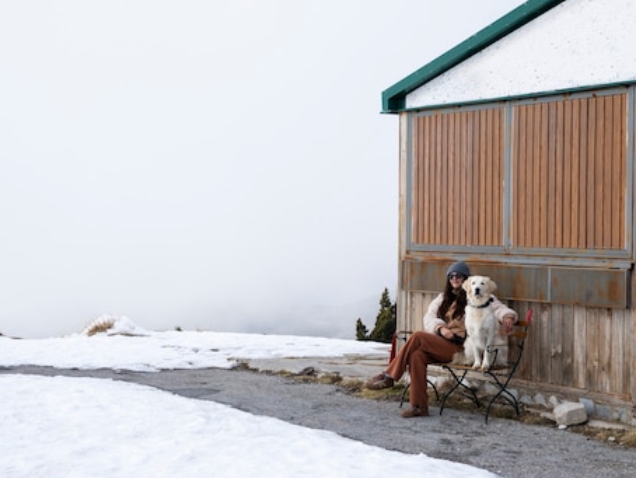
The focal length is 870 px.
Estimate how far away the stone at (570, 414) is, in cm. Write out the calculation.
Endpoints: (553, 414), (587, 414)
Real size: about 32.3 cm
Size in pixels = 587 - 553 = 34 px
Distance from the camera = focal length * real size / size in pixels = 870 * 32.3 / 34 = 826.5 cm
